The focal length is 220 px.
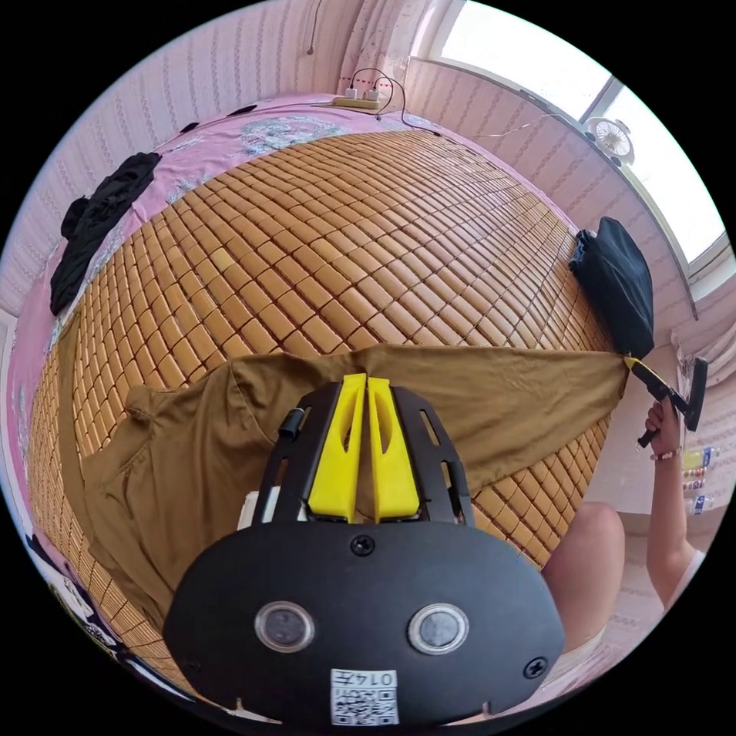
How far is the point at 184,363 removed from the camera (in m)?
0.180

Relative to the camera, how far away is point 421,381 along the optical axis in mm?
207

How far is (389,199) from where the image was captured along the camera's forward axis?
288 millimetres

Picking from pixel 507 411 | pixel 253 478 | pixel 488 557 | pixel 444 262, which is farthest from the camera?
pixel 444 262

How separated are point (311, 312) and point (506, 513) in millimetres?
309

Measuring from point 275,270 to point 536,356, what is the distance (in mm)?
348

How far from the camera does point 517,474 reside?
0.195 m

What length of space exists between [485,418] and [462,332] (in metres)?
0.098

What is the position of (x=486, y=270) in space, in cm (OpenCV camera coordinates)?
(17.3, -14.4, 27.3)

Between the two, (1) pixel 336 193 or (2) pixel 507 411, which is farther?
(1) pixel 336 193

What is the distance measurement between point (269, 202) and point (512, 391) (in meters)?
0.425

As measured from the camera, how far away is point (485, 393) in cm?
21.3

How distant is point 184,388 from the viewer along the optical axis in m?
0.175

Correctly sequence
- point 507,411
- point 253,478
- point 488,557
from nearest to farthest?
point 488,557 < point 253,478 < point 507,411

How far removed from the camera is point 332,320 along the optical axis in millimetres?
215

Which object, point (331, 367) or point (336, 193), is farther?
point (336, 193)

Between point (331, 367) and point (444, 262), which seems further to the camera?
point (444, 262)

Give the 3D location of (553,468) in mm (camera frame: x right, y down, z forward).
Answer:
(247, 132, 204)

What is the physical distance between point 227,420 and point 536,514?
14.47 inches

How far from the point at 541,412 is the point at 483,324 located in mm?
137

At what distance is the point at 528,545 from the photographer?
171mm

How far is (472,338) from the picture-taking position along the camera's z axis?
0.233 meters

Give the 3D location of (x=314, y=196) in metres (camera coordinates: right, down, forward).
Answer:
(-0.082, -0.262, 0.268)
